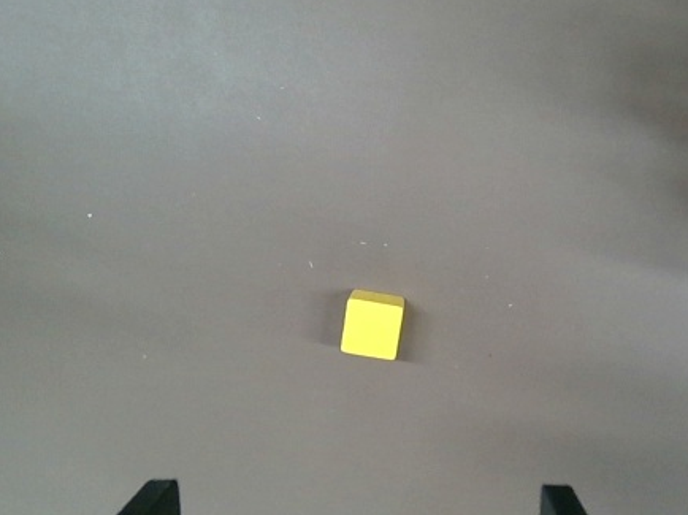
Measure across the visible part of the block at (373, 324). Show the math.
True span ≈ 5.4 cm
Opposite edges: (342, 320), (402, 329)
Span in the image = √((402 − 342)² + (329 − 320)²) = 61 px
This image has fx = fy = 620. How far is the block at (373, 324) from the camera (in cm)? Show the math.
Distance = focal length × true span / span in the image = 620 × 5.4 / 61 = 54.9 cm
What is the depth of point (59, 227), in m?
0.599
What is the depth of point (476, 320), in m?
0.592
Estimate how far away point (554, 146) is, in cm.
56.3
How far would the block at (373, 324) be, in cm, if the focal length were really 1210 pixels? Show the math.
Distance = focal length × true span / span in the image = 1210 × 5.4 / 61 = 107.1 cm
